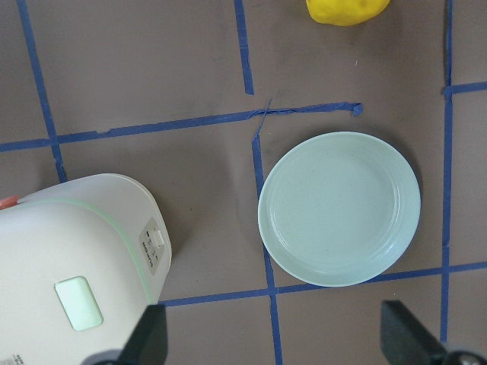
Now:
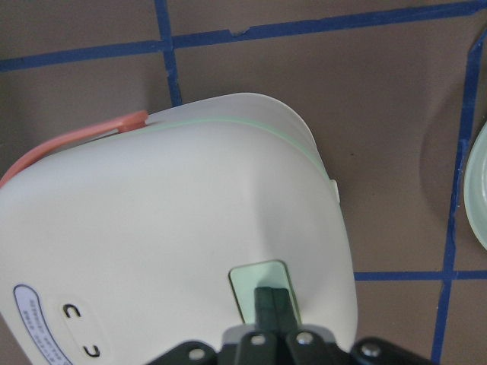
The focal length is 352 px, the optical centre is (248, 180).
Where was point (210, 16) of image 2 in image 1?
[82, 122]
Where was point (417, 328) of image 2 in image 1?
[259, 334]
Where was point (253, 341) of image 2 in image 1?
on the gripper
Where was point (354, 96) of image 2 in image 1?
[186, 171]
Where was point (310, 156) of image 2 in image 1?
[108, 217]
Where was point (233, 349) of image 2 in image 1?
on the gripper
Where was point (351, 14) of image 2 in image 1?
[175, 120]
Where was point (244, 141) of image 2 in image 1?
[62, 212]
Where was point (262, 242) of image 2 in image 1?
[72, 267]
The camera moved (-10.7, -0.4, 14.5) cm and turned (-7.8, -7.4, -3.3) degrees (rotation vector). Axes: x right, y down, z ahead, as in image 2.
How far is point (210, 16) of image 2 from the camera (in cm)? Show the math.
Match in image 1: (82, 122)
Lens distortion: small
Corrected for the turn = (82, 122) rotated by (7.8, 7.4, 3.3) degrees = (135, 67)
Parallax in x = 135 - 210 = -75 px
Pixels from centre = 135 - 248 = -113 px
Depth = (focal length * move right - pixels from centre * move ahead) / parallax = (352 * (-10.7) - (-113) * 14.5) / (-75) = (-3766.4 - (-1638.5)) / (-75) = -2127.9 / (-75) = 28.4 cm
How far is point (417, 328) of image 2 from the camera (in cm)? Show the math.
Match in image 1: (259, 334)
Lens distortion: small
Corrected for the turn = (259, 334) rotated by (7.8, 7.4, 3.3) degrees = (296, 283)
Parallax in x = 296 - 417 = -121 px
Pixels from centre = 296 - 248 = 48 px
Depth = (focal length * move right - pixels from centre * move ahead) / parallax = (352 * (-10.7) - 48 * 14.5) / (-121) = (-3766.4 - 696) / (-121) = -4462.4 / (-121) = 36.9 cm
